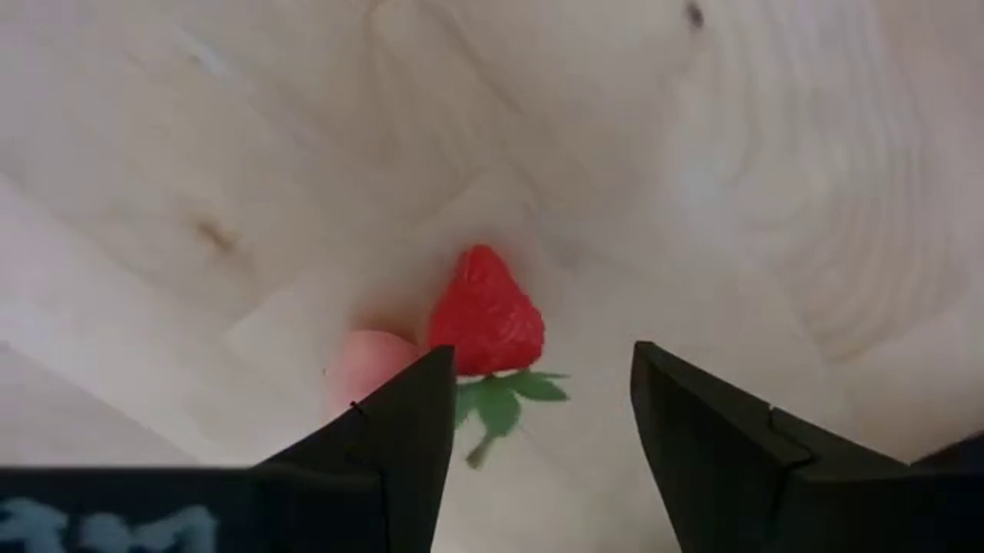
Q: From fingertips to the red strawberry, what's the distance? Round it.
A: 1 inch
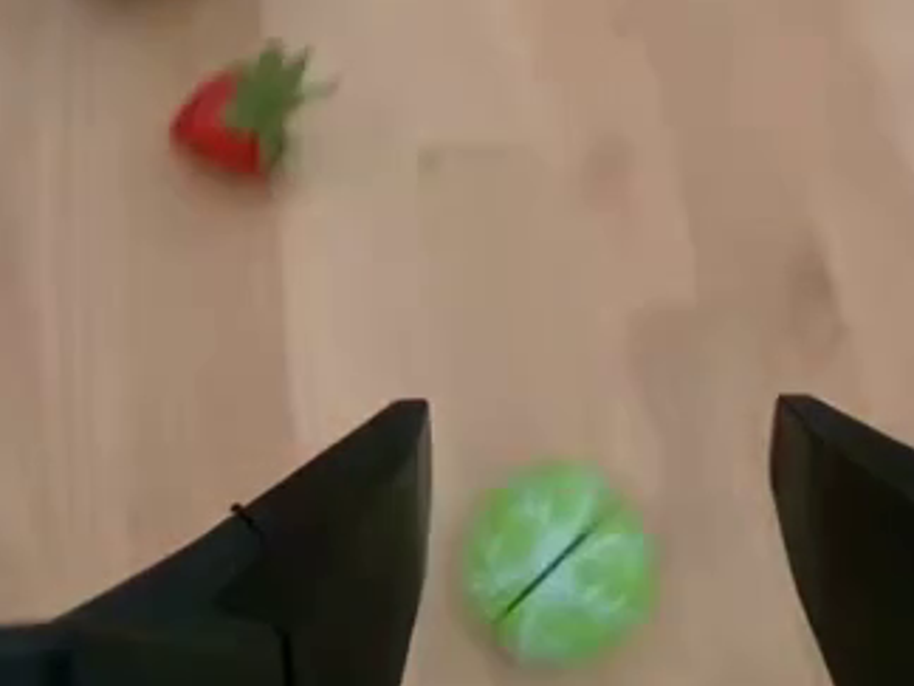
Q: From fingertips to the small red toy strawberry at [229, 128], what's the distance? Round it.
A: 8 inches
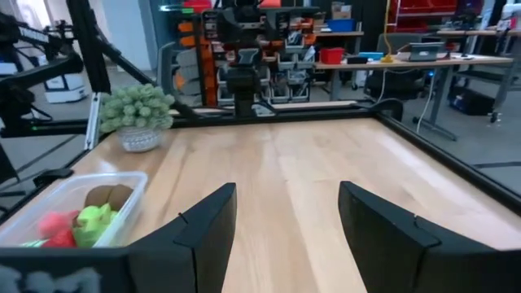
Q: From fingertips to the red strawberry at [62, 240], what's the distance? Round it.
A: 11 inches
